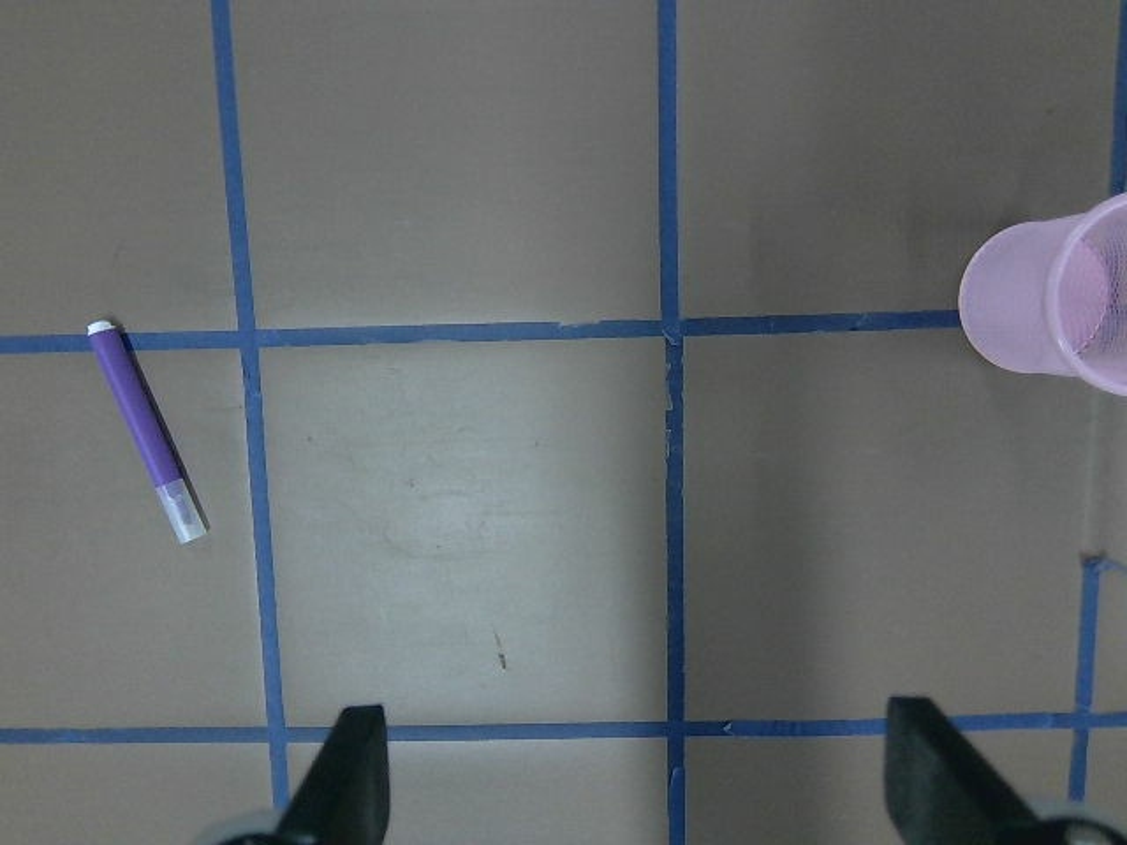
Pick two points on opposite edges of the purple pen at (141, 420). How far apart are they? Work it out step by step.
Actual size ≈ 13.5 cm
Edge pixels: (98, 322), (194, 538)
Size in the image = √((194 − 98)² + (538 − 322)²) = 236 px
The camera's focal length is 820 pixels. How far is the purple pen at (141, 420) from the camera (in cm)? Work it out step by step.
Depth = focal length × actual size / size in the image = 820 × 13.5 / 236 = 46.9 cm
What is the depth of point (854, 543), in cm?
48.0
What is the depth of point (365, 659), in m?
0.502
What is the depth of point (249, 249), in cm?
45.7
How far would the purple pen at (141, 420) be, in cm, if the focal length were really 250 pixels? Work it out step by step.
Depth = focal length × actual size / size in the image = 250 × 13.5 / 236 = 14.3 cm
